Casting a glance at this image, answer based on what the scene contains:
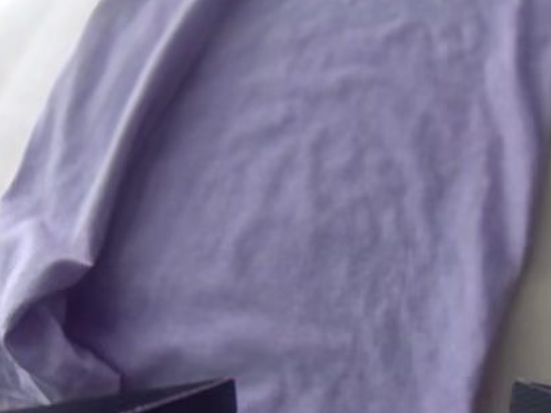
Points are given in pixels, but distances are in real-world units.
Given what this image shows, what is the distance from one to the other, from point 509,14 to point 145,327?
265 millimetres

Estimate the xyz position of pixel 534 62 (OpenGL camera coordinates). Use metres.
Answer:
(0.134, 0.083, -0.217)

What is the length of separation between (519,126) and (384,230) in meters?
0.088

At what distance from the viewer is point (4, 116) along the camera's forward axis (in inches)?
12.39

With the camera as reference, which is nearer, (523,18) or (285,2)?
(523,18)

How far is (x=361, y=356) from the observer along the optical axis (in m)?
0.200

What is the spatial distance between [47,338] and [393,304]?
0.170 meters

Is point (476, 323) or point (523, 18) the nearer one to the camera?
point (476, 323)

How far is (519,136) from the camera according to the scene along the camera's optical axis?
0.208 metres

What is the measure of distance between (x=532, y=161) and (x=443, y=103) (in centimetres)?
5.4

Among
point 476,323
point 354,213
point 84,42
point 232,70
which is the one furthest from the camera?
point 84,42

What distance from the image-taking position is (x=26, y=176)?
0.288 metres

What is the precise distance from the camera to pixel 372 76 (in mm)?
237

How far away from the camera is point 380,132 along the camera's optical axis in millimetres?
227

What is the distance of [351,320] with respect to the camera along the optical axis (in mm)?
205

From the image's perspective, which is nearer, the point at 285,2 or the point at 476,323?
the point at 476,323

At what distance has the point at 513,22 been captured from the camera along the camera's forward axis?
0.226 meters

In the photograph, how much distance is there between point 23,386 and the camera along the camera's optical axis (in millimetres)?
246

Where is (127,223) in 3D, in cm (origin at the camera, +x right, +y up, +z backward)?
(-8.3, -0.7, -25.1)

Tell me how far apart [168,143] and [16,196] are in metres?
0.123

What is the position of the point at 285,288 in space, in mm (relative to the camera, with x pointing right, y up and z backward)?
(4, -38, -218)

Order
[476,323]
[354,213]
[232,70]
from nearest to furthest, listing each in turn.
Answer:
[476,323] < [354,213] < [232,70]

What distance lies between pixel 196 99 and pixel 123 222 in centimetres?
7.9
